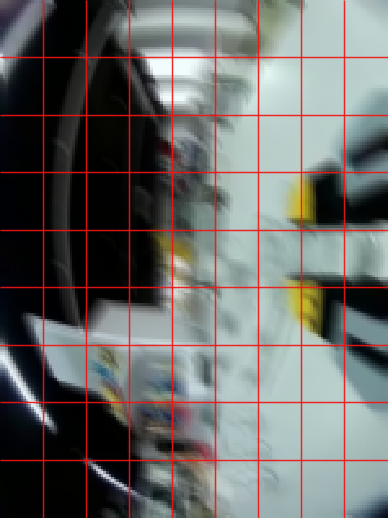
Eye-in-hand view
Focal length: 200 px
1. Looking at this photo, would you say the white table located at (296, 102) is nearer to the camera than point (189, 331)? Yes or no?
Yes
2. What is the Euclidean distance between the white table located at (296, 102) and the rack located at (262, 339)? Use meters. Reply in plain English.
The straight-line distance between the white table located at (296, 102) and the rack located at (262, 339) is 0.47m.
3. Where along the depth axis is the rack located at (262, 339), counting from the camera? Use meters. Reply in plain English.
The rack located at (262, 339) is at a depth of 0.36m.
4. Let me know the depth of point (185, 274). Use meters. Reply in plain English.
The depth at point (185, 274) is 5.43m.
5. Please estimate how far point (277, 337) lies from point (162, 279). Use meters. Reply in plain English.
The vector from point (277, 337) to point (162, 279) has a length of 5.22m.
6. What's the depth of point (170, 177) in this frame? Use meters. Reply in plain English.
Seen from the camera, point (170, 177) lies at a depth of 5.10m.
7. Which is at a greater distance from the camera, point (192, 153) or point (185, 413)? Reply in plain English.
Of point (192, 153) and point (185, 413), the camera is farther from point (192, 153).
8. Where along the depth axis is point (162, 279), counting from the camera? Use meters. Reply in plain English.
The camera is separated from point (162, 279) by 5.46m.
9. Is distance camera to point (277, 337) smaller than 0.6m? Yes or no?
Yes
